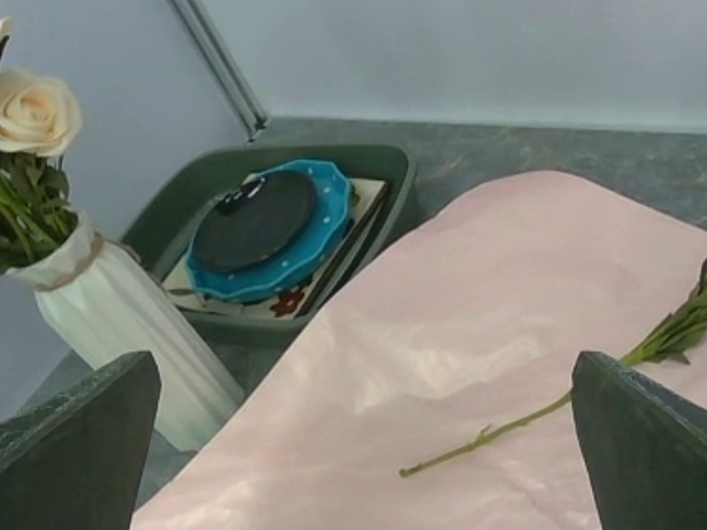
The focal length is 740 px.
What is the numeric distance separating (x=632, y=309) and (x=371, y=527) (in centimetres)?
26.8

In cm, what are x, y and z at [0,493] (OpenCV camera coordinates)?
(-4.2, 2.7, 8.8)

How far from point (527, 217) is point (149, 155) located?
1.808 ft

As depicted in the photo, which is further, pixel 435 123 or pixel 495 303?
pixel 435 123

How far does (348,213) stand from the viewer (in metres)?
0.746

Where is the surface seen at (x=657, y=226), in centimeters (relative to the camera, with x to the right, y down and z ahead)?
(26.2, -3.3, 62.3)

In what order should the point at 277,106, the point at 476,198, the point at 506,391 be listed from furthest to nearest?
1. the point at 277,106
2. the point at 476,198
3. the point at 506,391

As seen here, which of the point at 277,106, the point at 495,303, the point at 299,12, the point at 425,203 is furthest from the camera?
the point at 277,106

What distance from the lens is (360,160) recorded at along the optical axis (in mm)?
806

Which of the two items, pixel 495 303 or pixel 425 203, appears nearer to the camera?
pixel 495 303

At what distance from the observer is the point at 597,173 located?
71.4cm

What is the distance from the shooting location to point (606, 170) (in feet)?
2.338

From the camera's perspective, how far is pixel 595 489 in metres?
0.135

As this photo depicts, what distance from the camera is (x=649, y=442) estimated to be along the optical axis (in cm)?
10.8

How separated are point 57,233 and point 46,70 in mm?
428

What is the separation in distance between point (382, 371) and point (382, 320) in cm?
4.3

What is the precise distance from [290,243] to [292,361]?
14.9 centimetres

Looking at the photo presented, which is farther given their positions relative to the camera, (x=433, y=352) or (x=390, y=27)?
(x=390, y=27)

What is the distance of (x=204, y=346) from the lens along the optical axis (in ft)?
2.111

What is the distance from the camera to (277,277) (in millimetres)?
722

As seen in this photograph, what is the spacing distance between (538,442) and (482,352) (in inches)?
3.70

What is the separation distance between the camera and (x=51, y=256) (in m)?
0.521

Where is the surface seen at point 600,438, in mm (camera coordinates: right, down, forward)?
(45, 31, 131)
